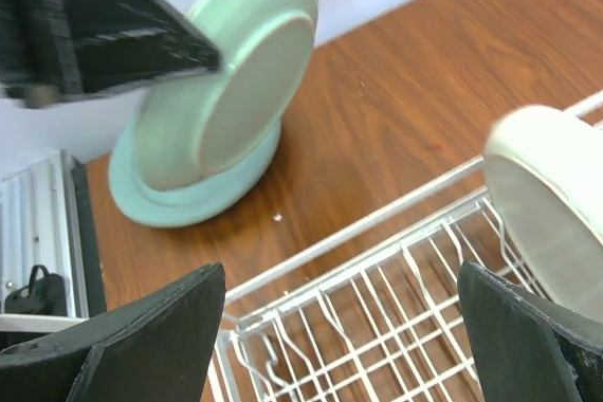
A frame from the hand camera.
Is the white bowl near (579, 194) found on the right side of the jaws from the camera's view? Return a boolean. True
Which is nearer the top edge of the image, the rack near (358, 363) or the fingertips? The fingertips
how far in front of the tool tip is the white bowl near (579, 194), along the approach ~0.041 m
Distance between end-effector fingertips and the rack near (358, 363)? ~0.246 m
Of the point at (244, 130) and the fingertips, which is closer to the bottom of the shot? The fingertips
